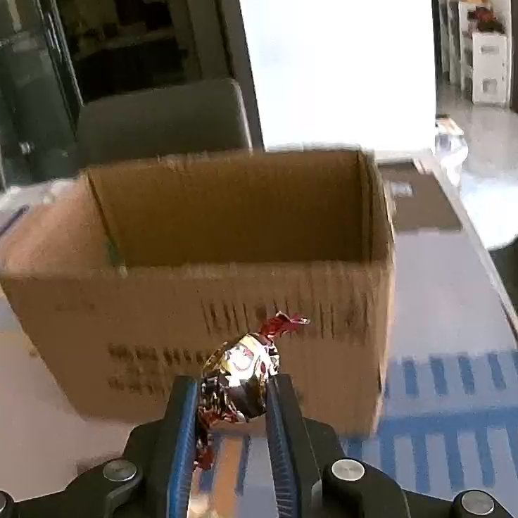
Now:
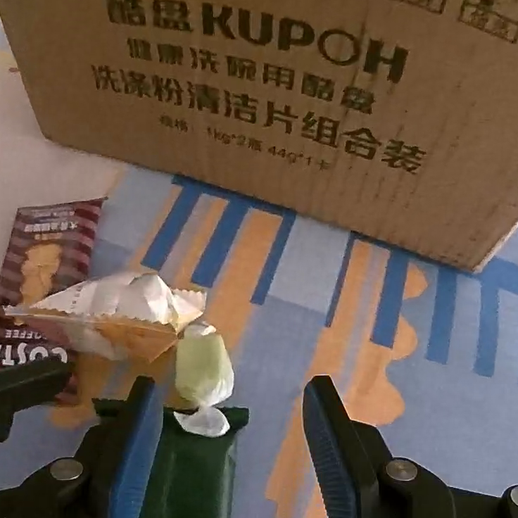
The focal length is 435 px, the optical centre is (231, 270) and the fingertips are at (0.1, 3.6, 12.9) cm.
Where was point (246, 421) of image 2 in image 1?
out of view
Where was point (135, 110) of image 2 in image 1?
[138, 399]
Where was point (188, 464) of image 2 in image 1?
out of view
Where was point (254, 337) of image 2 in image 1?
[241, 511]
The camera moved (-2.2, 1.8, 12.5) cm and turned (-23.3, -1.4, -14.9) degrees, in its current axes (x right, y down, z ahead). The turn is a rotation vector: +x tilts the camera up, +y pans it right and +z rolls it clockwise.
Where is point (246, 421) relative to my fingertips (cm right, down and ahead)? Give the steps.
In image 1: out of view, so can't triangulate
Depth ≈ 13.7 cm
Right of the camera ≈ 0.5 cm
Down from the camera ≈ 5.0 cm
Offset = (right, down, depth) − fingertips = (0.5, 5.0, 13.7) − (0.1, 3.6, 12.9) = (0.4, 1.4, 0.8) cm
Would closing now pinch that exact spot? maybe
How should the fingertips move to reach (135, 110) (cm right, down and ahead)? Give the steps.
In image 1: (138, 399)
Lens distortion: too large to triangulate
Depth ≈ 17.1 cm
Right of the camera ≈ -4.0 cm
Down from the camera ≈ -6.7 cm
Offset = (right, down, depth) − fingertips = (-4.0, -6.7, 17.1) − (0.1, 3.6, 12.9) = (-4.1, -10.3, 4.2) cm
Would closing now pinch that exact spot? no
